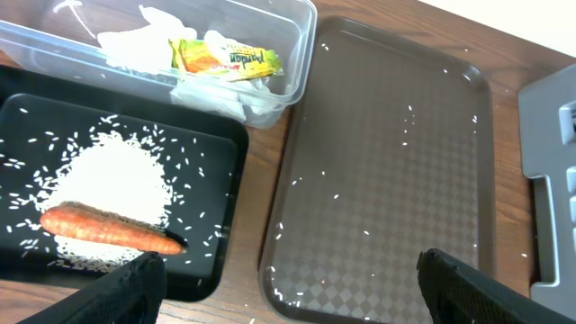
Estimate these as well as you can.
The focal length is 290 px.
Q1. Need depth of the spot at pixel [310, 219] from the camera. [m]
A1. Approximately 0.350 m.

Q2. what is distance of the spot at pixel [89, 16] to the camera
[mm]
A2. Approximately 359 mm.

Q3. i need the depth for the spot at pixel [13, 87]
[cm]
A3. Approximately 30.4 cm.

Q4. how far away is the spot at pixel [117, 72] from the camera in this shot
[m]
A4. Approximately 0.278 m.

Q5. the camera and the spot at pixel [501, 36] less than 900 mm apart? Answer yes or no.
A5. Yes.

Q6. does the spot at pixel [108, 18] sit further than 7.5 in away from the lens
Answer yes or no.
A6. Yes.

